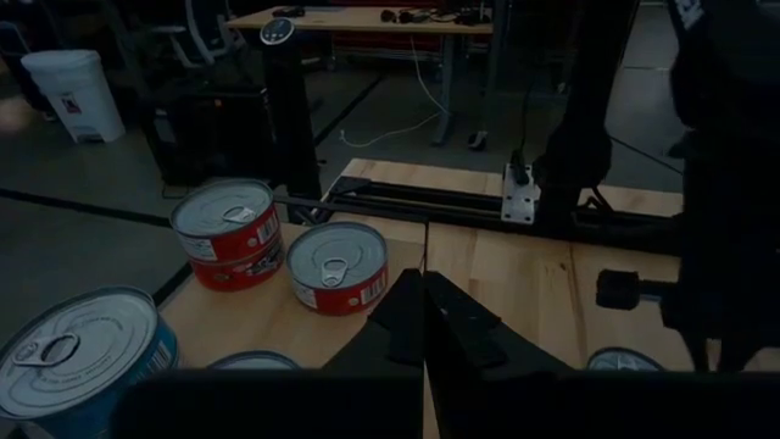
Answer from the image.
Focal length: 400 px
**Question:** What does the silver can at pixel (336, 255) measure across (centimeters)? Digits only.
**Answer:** 7.8

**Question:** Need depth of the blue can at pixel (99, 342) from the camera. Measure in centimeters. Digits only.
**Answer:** 22.5

